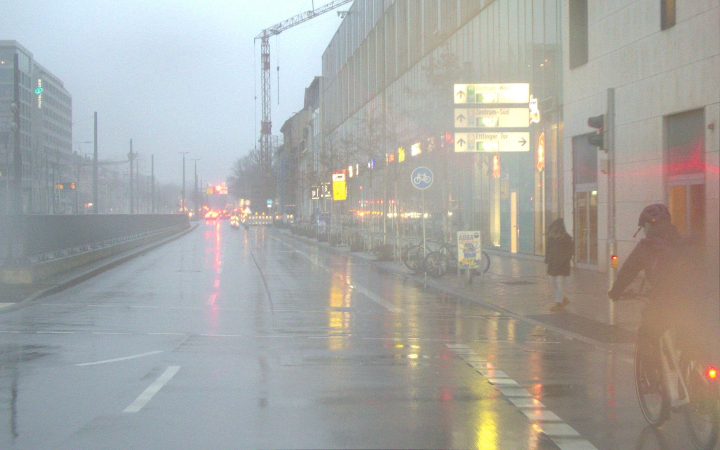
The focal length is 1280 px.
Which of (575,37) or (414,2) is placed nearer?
(414,2)

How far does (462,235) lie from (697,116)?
20.7ft

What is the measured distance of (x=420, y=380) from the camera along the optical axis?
114ft

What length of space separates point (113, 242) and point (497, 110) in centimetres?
1527

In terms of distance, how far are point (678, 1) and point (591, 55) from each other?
2612 mm

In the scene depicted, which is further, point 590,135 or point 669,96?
point 590,135

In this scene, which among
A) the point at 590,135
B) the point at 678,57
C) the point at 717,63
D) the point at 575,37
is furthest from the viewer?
the point at 575,37

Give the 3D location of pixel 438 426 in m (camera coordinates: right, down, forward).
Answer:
(1.89, 4.77, 29.89)

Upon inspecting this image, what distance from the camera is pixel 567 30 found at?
29634mm

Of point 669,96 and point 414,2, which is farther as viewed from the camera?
point 414,2

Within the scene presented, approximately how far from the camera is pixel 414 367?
34805mm

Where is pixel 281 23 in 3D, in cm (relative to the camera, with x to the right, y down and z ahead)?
(-177, -454, 2983)

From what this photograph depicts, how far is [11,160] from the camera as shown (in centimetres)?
6404

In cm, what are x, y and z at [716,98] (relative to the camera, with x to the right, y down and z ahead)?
(701, -236, 2507)

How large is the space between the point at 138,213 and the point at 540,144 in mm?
22907

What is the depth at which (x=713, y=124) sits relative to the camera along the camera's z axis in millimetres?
25085

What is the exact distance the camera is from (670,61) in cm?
2782

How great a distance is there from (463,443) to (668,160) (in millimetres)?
8022

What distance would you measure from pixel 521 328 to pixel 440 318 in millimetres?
29802

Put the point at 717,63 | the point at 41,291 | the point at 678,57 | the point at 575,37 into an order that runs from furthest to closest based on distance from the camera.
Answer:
1. the point at 575,37
2. the point at 678,57
3. the point at 717,63
4. the point at 41,291

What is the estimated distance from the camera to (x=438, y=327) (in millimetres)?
29915

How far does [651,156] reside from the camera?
29154 mm

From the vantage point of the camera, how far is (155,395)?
11.0 meters
